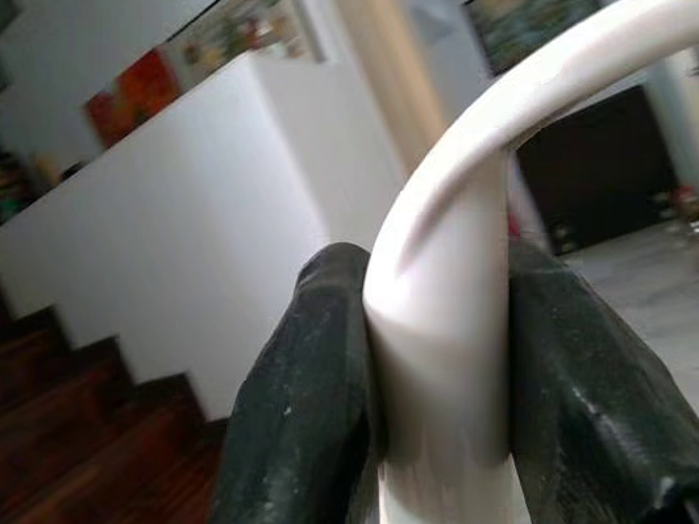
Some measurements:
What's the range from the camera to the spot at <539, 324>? About 6.7 centimeters
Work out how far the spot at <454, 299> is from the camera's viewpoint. About 6.5 centimeters
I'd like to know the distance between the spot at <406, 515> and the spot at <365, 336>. About 3.0 centimeters
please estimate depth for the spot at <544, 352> About 6.5 centimeters
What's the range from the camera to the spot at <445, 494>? About 7.5 centimeters
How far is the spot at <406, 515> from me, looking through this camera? About 7.8 centimeters
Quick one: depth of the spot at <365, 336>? About 7.0 centimeters
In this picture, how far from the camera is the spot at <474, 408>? About 7.3 centimeters
